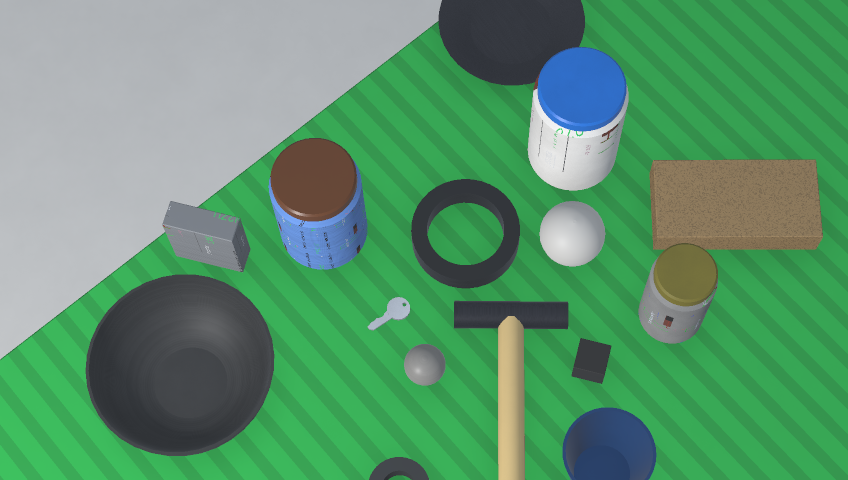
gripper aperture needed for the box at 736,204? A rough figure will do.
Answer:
That'd be about 0.1 m.
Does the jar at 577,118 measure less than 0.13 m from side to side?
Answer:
yes
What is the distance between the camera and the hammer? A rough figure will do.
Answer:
It's roughly 1.5 m from the lens.
